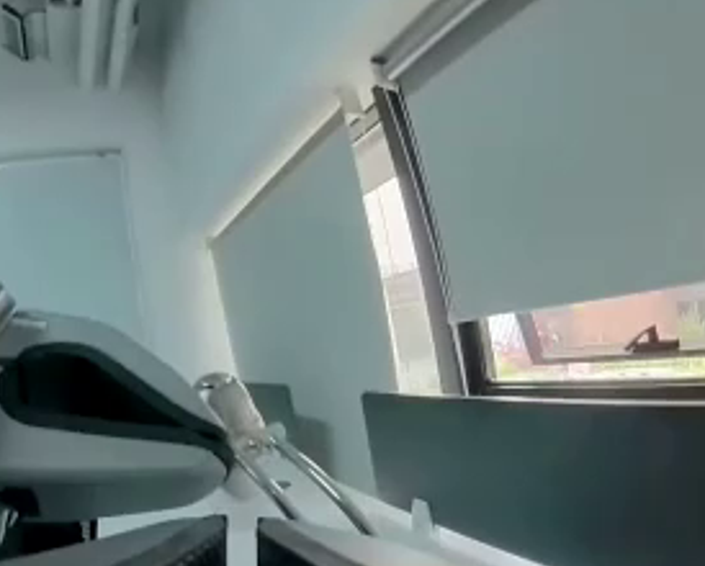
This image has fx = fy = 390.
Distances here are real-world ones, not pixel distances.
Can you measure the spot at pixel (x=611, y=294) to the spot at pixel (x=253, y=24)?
49.1 inches
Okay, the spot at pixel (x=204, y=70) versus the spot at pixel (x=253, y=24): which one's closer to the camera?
the spot at pixel (x=253, y=24)
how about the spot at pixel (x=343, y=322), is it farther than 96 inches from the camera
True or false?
false
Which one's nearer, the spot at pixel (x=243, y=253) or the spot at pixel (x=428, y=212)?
the spot at pixel (x=428, y=212)
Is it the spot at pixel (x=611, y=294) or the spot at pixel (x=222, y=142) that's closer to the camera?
the spot at pixel (x=611, y=294)
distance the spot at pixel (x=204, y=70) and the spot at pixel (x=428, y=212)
48.9 inches
